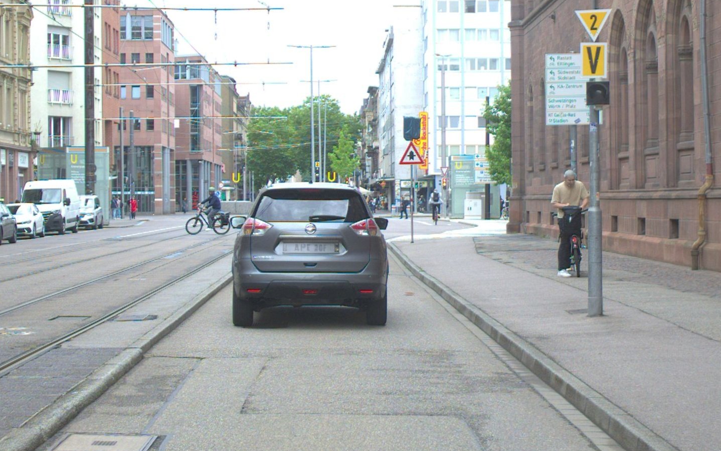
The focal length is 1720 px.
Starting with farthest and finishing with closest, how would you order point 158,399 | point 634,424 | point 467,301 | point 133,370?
point 467,301 → point 133,370 → point 158,399 → point 634,424

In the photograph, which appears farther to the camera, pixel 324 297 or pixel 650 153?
pixel 650 153

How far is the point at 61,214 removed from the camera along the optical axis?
7529cm

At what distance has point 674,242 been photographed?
113ft

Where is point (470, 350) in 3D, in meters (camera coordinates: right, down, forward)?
(1.11, 1.25, 17.39)

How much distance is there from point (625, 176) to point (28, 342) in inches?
1040

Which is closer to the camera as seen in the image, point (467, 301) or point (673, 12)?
point (467, 301)

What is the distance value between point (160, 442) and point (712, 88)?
22414 mm

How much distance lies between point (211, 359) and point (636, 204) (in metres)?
24.0

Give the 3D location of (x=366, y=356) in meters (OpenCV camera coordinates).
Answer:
(0.05, 1.24, 16.40)

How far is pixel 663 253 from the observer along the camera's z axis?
35.4 metres

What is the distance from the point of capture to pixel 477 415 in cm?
1210

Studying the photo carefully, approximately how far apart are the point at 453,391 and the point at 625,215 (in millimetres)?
27862

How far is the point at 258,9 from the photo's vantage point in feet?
179

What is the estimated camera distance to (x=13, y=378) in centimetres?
1363

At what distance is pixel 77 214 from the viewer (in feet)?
249

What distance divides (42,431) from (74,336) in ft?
23.9

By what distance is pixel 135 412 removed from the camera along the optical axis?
12.2m

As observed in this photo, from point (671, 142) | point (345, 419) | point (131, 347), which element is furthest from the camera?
point (671, 142)

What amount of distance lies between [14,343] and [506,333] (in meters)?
5.36

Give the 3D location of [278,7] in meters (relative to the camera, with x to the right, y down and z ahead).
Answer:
(-2.59, -6.87, 54.65)

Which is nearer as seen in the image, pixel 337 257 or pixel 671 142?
pixel 337 257

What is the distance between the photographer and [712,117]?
31487 mm
